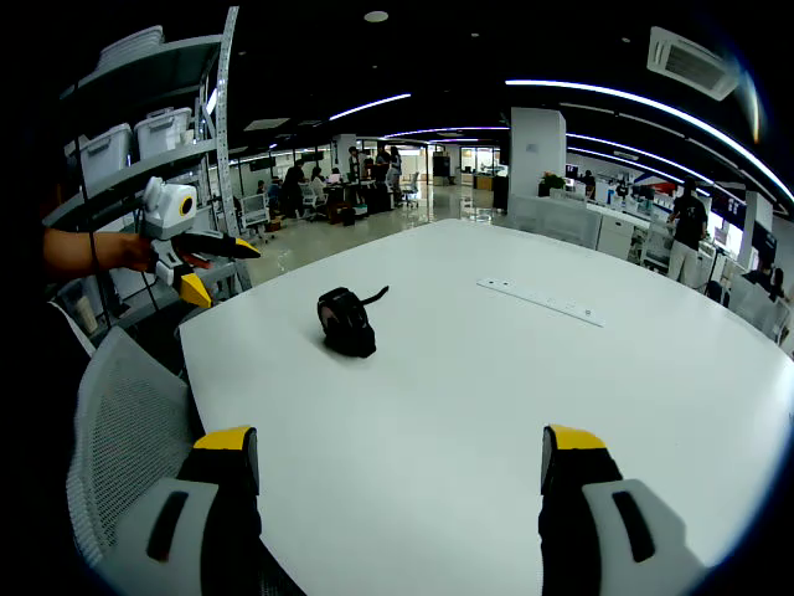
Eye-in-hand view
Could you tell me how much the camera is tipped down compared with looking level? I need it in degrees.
28
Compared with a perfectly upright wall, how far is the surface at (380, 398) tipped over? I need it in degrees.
90
